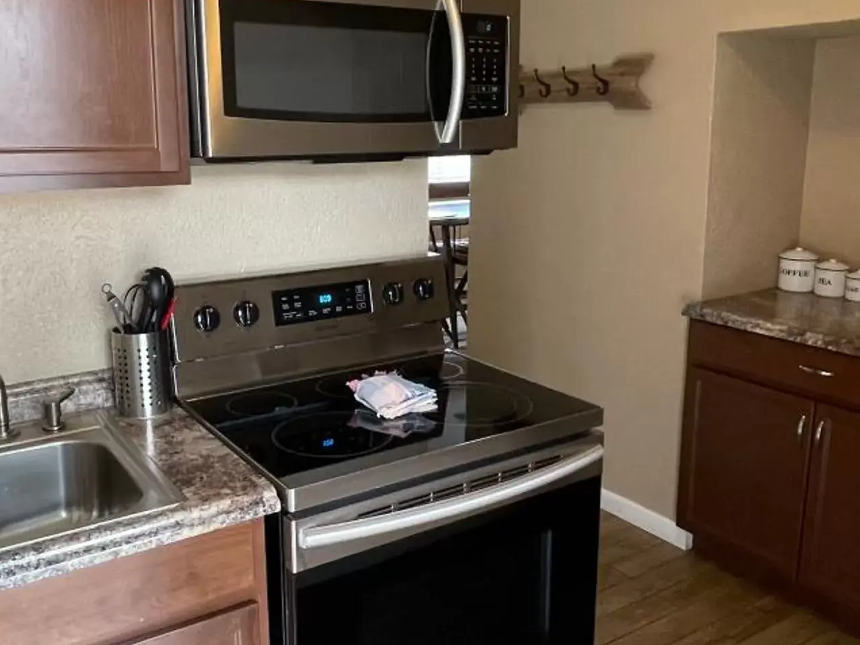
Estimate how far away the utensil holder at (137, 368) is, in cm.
175.9
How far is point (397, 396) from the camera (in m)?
1.757
